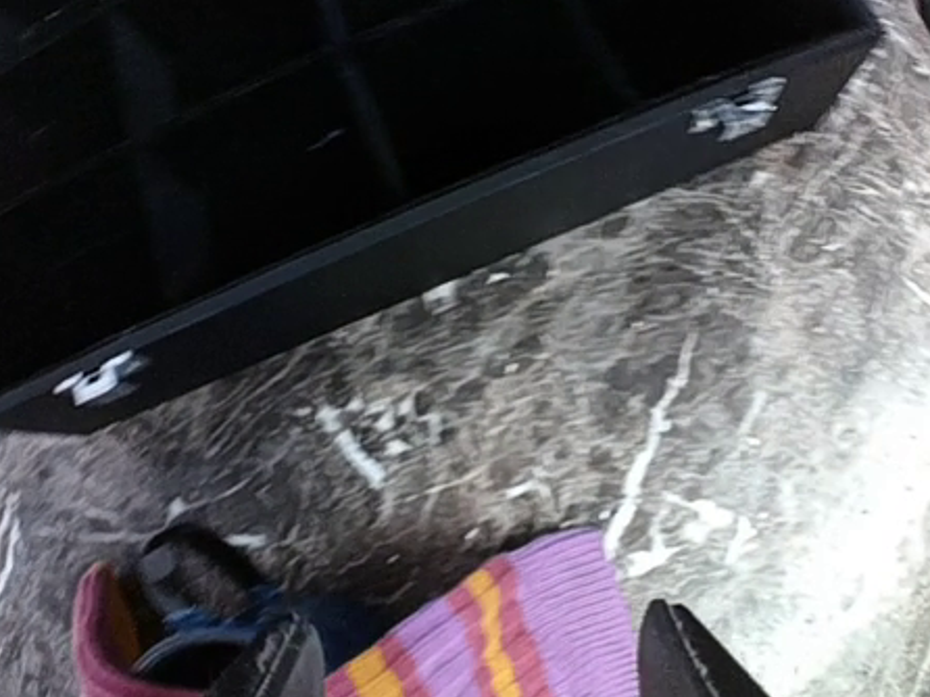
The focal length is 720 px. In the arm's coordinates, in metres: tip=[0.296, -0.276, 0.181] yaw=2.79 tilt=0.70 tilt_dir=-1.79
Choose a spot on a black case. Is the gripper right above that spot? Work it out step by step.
Black case: at (359, 76)
Going straight down, the gripper lands at: (524, 531)
Offset right in the picture ≈ -0.053 m
Offset up in the picture ≈ 0.161 m
Picture right, in the arm's axes = (cos(yaw), sin(yaw)) = (cos(2.79), sin(2.79)) = (-0.939, 0.344)
Picture up, in the arm's axes = (-sin(yaw), cos(yaw)) = (-0.344, -0.939)
Move = offset right · picture right + offset up · picture up = -0.053 · (-0.939, 0.344) + 0.161 · (-0.344, -0.939) = (-0.006, -0.169) m
Goal = tip + move = (0.296, -0.276) + (-0.006, -0.169) = (0.290, -0.445) m
Length of the move = √((-0.006)² + (-0.169)²) = 0.169 m
Lined up (within 0.02 m)? 0.169 ≥ 0.02, so no
